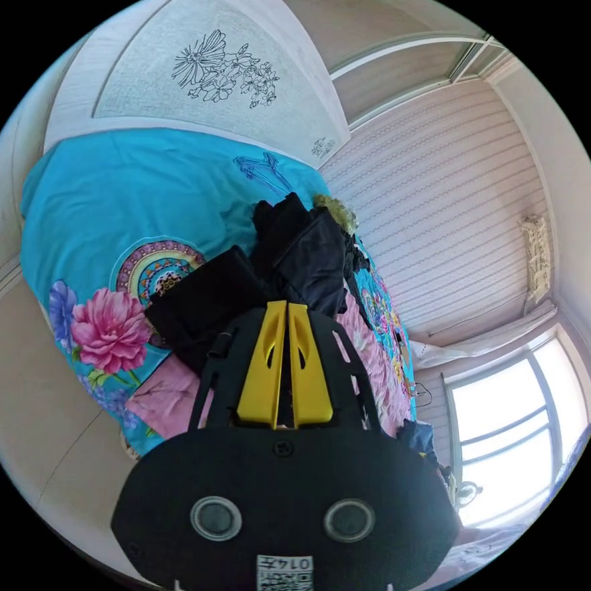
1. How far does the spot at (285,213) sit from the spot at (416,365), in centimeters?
339.2 cm.
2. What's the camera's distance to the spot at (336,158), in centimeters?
201.8 cm.
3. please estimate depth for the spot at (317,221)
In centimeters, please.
61.5 cm.
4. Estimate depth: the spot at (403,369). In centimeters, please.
181.9 cm.
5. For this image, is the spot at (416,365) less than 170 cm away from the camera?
No.
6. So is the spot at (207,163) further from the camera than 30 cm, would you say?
Yes.
